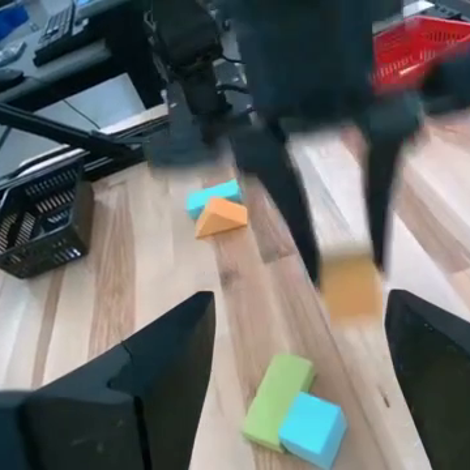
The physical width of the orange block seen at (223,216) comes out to 0.036 m.
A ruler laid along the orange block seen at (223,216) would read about 0.053 m.
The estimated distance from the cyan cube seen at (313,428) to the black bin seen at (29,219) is 0.497 m.
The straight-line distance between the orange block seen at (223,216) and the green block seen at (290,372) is 0.197 m.
